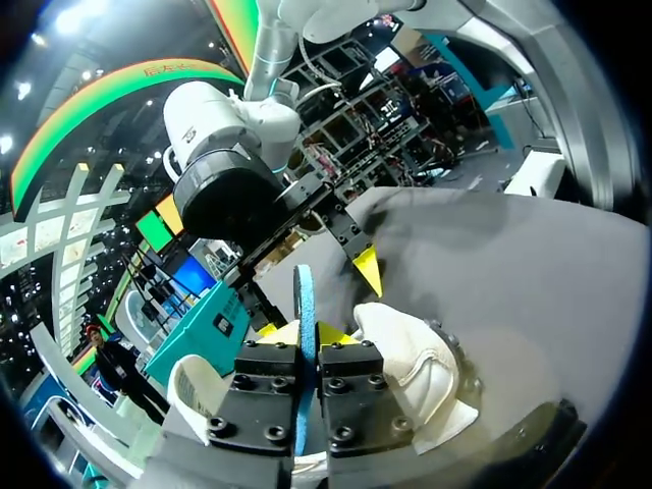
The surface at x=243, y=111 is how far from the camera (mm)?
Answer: Maybe 256 millimeters.
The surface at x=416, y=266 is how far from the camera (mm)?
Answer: Maybe 293 millimeters.
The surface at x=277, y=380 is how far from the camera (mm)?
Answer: Maybe 69 millimeters.
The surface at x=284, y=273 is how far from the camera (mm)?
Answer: Maybe 767 millimeters.
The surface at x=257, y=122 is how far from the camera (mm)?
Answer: Maybe 261 millimeters.
